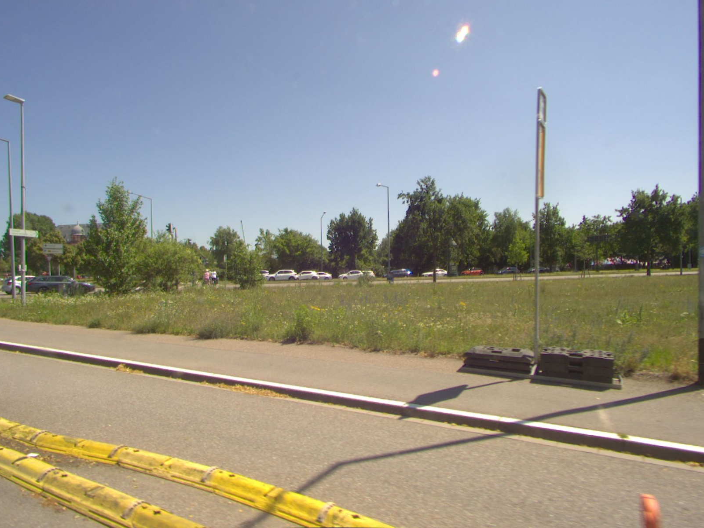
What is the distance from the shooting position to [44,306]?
51.0ft

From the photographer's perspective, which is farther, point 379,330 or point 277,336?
point 277,336

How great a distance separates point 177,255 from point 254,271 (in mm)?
6756

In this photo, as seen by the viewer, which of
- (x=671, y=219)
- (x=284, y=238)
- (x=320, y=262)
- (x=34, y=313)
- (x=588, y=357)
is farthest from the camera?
(x=320, y=262)

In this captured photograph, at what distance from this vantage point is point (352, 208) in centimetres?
6812

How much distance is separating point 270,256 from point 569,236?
53326 millimetres

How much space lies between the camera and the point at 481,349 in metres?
6.10

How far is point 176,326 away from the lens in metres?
10.2

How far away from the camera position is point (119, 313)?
472 inches

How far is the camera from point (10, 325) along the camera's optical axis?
39.1 feet

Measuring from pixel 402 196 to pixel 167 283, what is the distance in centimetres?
2743

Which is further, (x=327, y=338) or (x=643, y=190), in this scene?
(x=643, y=190)

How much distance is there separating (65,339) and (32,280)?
91.5 feet

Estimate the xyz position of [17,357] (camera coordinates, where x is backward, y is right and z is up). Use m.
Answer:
(-8.01, -6.43, -1.73)

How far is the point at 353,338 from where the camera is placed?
26.5 ft

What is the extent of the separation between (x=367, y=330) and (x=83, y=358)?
17.3 ft

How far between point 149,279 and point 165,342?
56.8 ft

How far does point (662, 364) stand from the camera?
19.4 ft

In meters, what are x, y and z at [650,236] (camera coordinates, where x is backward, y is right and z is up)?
(-53.01, 35.52, 3.18)

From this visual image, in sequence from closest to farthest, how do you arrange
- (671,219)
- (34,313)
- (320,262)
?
(34,313) → (671,219) → (320,262)

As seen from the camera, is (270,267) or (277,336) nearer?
(277,336)

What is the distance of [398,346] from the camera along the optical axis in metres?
7.35

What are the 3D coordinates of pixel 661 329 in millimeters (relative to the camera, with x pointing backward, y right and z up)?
(-9046, 6287, -1293)
